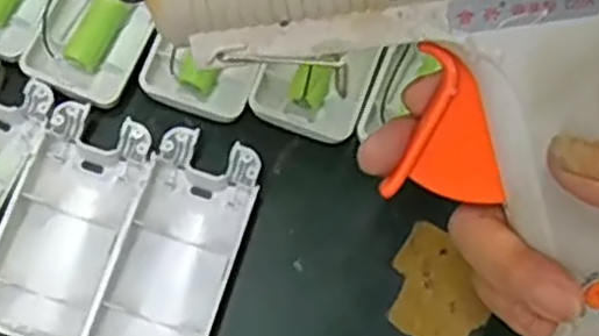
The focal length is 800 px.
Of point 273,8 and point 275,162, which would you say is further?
point 275,162

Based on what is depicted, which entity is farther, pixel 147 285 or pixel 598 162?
pixel 147 285

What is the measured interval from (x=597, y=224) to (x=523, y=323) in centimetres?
4.0

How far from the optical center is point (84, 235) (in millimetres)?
318

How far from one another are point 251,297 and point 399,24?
0.13m

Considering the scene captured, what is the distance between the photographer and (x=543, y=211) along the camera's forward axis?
0.854 feet

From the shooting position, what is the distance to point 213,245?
319mm

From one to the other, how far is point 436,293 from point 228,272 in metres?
0.09

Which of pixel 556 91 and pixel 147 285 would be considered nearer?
pixel 556 91

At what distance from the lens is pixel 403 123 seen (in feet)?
0.89

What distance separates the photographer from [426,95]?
0.27 metres

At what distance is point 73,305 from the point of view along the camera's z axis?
12.28 inches

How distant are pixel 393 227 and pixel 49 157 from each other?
0.472 ft

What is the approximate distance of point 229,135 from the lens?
33.7 cm

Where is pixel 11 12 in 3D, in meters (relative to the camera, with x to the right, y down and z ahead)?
(-0.123, -0.066, 0.339)

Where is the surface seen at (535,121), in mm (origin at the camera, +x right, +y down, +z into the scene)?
(74, -14, 254)

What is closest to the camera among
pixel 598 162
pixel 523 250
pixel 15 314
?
pixel 598 162

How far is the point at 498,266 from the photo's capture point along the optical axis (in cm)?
26.4

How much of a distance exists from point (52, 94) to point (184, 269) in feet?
0.29

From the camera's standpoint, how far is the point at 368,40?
250mm

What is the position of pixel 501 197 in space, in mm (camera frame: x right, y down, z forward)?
(67, 10, 269)

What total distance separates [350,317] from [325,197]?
5.0 centimetres

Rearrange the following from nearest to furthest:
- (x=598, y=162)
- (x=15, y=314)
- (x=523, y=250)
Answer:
(x=598, y=162), (x=523, y=250), (x=15, y=314)
